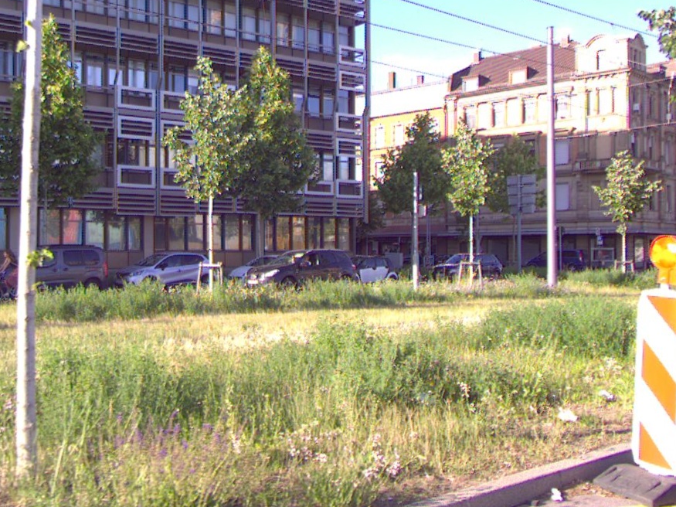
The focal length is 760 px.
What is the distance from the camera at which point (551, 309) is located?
10.8 m

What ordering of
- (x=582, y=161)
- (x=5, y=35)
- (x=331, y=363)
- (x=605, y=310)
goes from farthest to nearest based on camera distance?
(x=582, y=161), (x=605, y=310), (x=331, y=363), (x=5, y=35)

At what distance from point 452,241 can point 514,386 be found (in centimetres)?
7137

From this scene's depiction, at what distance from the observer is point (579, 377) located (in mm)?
8220

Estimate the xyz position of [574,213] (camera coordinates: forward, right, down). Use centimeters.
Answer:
(7106, 1992, -340)

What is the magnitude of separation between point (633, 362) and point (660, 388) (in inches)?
8.0

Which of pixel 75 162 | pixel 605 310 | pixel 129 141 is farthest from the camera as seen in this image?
pixel 129 141

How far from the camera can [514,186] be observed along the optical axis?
47.1m

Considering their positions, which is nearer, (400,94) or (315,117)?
(315,117)

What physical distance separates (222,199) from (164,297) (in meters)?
27.4

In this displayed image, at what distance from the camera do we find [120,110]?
126 feet

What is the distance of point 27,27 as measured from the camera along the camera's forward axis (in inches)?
158

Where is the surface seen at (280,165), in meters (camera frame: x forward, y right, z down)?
(33.31, -2.59, -3.67)

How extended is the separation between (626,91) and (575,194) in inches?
361

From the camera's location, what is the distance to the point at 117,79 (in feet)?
125

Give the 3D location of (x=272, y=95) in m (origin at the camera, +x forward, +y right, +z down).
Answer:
(34.17, -3.01, -6.85)

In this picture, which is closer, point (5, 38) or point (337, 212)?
point (5, 38)

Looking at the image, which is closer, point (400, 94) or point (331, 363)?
point (331, 363)

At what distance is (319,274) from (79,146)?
13.5 m

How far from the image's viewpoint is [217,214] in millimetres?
44067

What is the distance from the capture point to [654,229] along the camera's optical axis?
70995 mm

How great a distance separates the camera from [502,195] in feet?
162

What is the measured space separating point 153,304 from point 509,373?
965 cm
